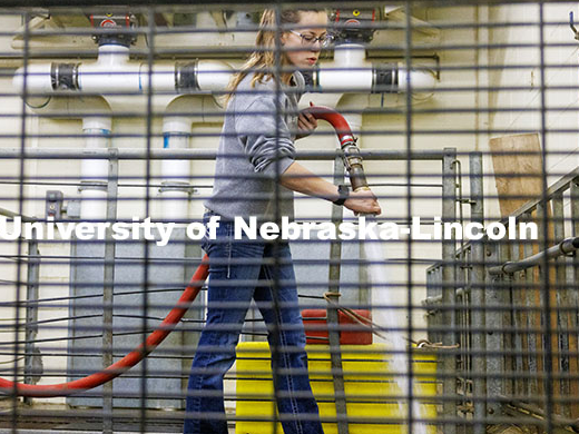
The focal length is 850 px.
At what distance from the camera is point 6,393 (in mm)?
2007

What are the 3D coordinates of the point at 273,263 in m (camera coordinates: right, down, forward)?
(-0.03, 0.07, 1.34)

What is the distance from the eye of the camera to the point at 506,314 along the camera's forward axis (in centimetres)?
376

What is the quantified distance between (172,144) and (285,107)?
397cm

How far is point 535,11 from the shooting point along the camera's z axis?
4.98 metres

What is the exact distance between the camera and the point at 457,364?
4.09 m

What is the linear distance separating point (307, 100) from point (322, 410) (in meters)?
2.78

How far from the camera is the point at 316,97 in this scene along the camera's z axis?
6338mm

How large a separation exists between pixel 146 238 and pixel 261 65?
139cm

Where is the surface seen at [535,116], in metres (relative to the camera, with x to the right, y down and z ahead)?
(1.40, -0.57, 4.93)

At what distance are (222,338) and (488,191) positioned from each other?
10.3ft

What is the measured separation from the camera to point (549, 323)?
4.19ft

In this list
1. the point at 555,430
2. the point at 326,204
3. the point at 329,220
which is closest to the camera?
the point at 329,220

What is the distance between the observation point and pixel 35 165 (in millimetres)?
5552

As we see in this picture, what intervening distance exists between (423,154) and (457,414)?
1.90 metres

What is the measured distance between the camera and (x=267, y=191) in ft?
8.52

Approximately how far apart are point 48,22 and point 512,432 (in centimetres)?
438

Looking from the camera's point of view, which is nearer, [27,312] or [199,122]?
[27,312]

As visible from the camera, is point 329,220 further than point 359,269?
No

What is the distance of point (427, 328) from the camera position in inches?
50.4

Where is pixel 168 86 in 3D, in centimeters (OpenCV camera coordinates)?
(-84, -91, 587)

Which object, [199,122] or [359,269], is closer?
[359,269]

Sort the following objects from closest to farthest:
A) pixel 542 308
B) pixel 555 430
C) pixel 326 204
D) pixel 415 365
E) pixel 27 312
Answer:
pixel 542 308 < pixel 555 430 < pixel 415 365 < pixel 27 312 < pixel 326 204
